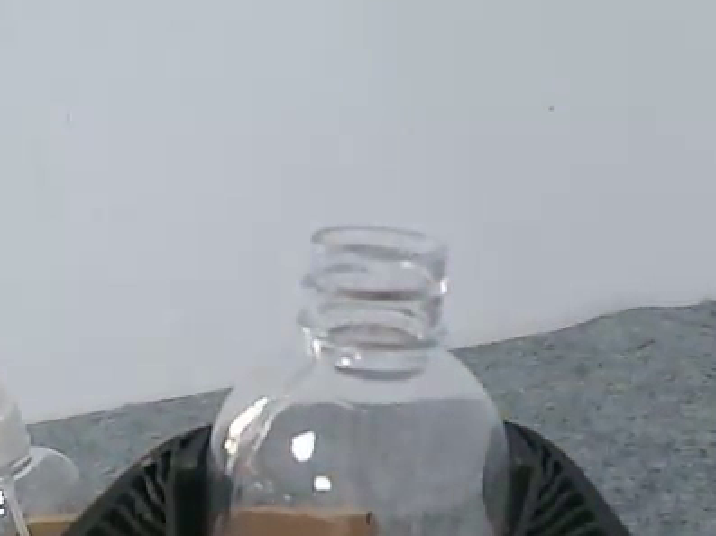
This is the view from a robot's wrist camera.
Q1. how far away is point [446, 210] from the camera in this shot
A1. Around 45.5 cm

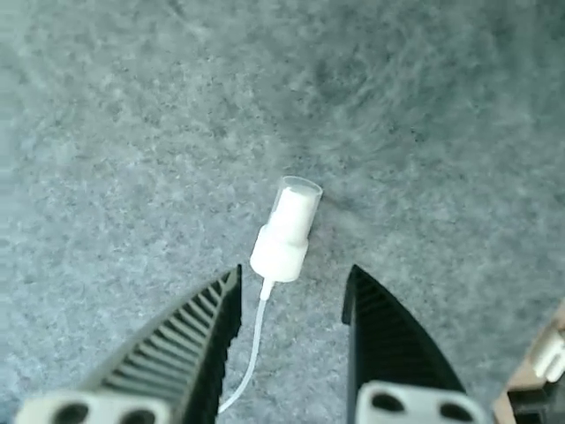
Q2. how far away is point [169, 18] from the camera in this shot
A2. Around 16.1 cm

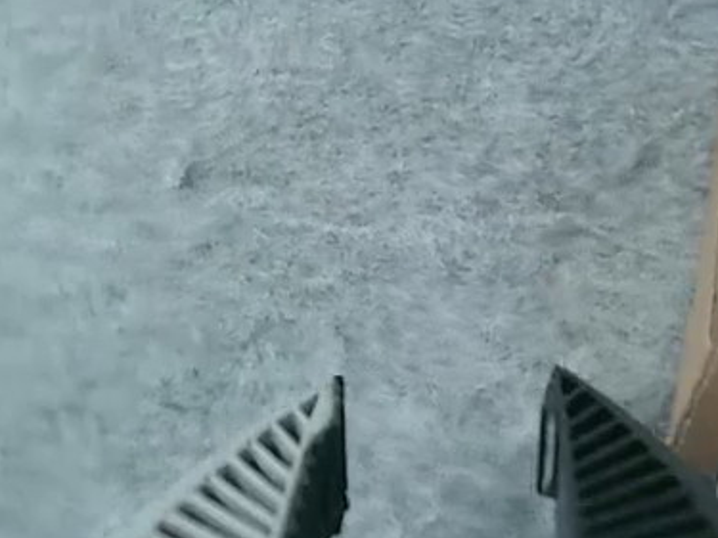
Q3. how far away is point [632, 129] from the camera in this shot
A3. Around 25.6 cm

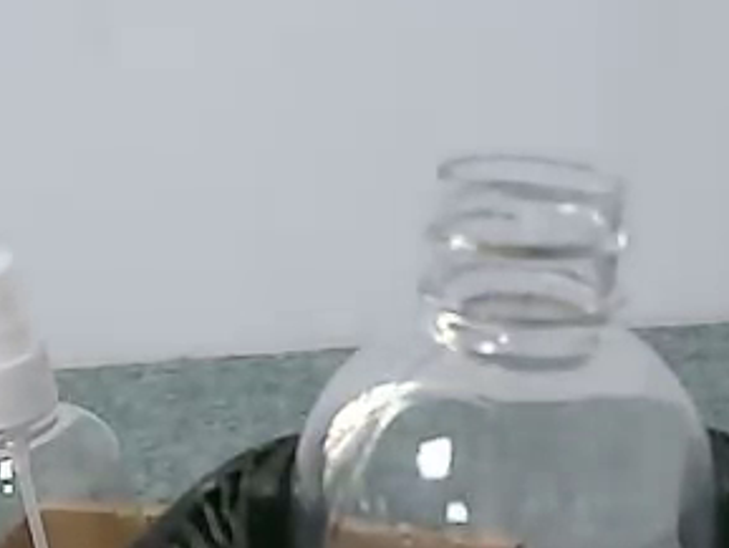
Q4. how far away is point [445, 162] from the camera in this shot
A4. Around 46.2 cm

